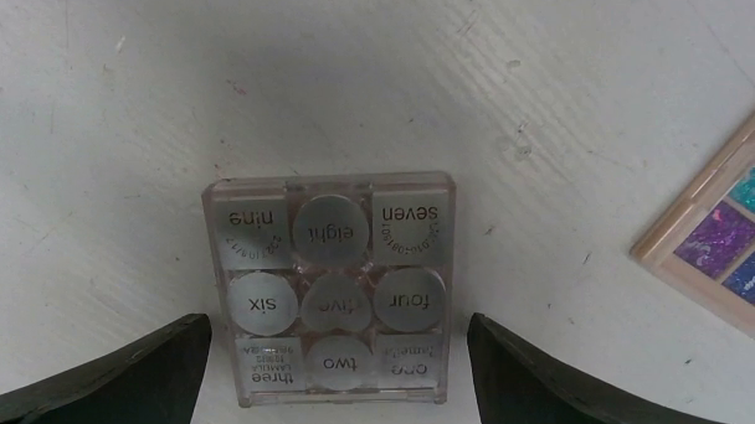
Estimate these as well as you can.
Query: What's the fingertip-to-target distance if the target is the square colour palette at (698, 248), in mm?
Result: 105
